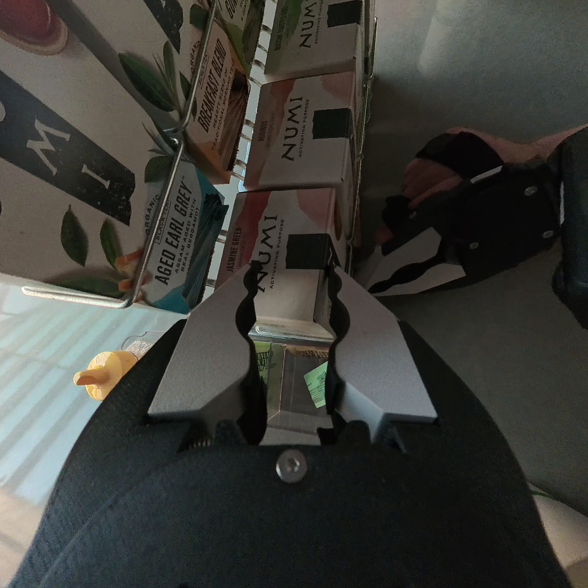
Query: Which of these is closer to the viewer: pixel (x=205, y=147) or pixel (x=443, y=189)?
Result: Pixel (x=205, y=147)
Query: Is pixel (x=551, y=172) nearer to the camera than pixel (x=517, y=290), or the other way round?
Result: Pixel (x=551, y=172)
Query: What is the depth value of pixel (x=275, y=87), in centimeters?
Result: 18.0 cm
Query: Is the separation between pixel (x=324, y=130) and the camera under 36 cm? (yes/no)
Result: Yes
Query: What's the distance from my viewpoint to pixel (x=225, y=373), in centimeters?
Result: 7.2 cm
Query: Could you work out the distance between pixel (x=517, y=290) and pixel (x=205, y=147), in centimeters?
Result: 29.8 cm
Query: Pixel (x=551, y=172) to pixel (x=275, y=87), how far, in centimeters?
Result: 18.5 cm
